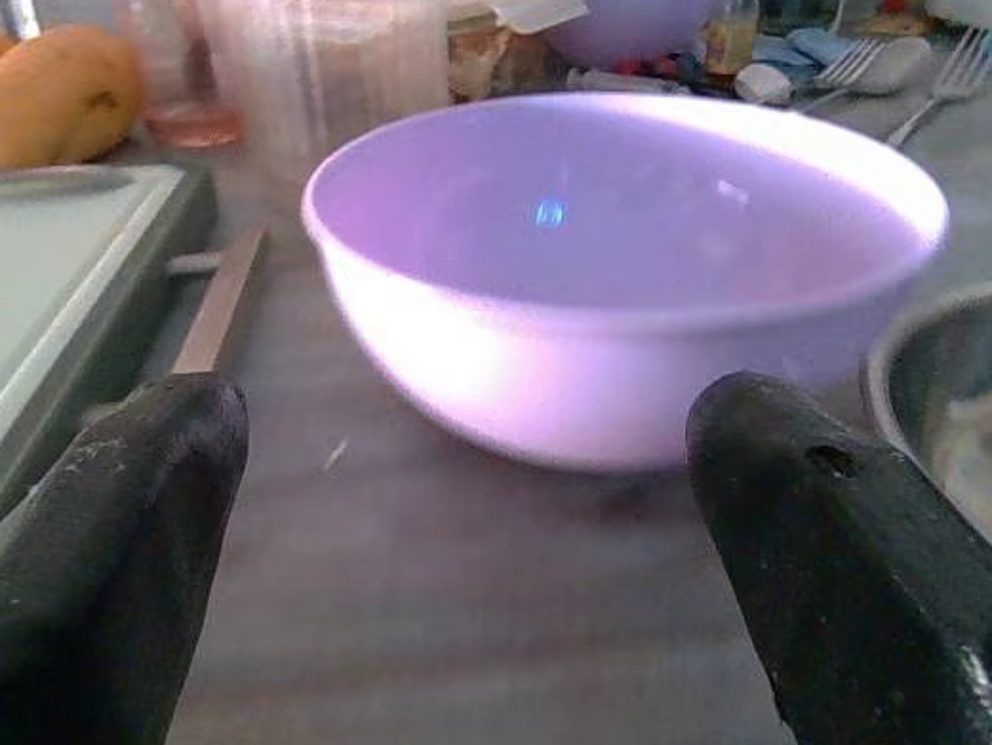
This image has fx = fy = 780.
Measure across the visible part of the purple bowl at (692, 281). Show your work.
Physical size ~ 10.6 cm
Edges: (328, 281), (905, 281)
Size in pixels = 905 - 328 = 577 px
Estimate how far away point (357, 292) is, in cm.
15.0
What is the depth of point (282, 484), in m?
0.188
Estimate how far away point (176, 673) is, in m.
0.076
